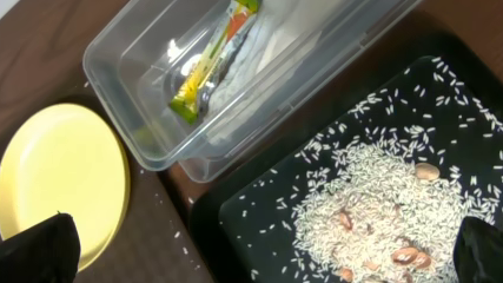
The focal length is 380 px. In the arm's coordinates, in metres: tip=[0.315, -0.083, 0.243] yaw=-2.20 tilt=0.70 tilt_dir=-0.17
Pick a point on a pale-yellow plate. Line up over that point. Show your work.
Pale-yellow plate: at (61, 171)
Where the gripper would land: (364, 203)
Error right in the image: about -0.336 m
Error up in the image: about 0.027 m
Image right, in the arm's axes = (cos(yaw), sin(yaw)) = (cos(-2.20), sin(-2.20)) = (-0.589, -0.808)
Image up, in the arm's axes = (-sin(yaw), cos(yaw)) = (0.808, -0.589)
Move = error right * image right + error up * image up = -0.336 * (-0.589, -0.808) + 0.027 * (0.808, -0.589) = (0.220, 0.256) m
Target = tip + move = (0.315, -0.083) + (0.220, 0.256) = (0.535, 0.173) m
Distance to move = sqrt(0.220^2 + 0.256^2) = 0.338 m
Lined up to begin with (within 0.02 m)? 0.338 >= 0.02, so no
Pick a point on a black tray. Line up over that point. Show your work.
Black tray: at (237, 250)
Where the gripper would land: (364, 203)
Error right in the image: about -0.117 m
Error up in the image: about -0.046 m
Image right, in the arm's axes = (cos(yaw), sin(yaw)) = (cos(-2.20), sin(-2.20)) = (-0.589, -0.808)
Image up, in the arm's axes = (-sin(yaw), cos(yaw)) = (0.808, -0.589)
Move = error right * image right + error up * image up = -0.117 * (-0.589, -0.808) + (-0.046) * (0.808, -0.589) = (0.032, 0.122) m
Target = tip + move = (0.315, -0.083) + (0.032, 0.122) = (0.347, 0.039) m
Distance to move = sqrt(0.032^2 + 0.122^2) = 0.126 m
Lined up to begin with (within 0.02 m)? 0.126 >= 0.02, so no
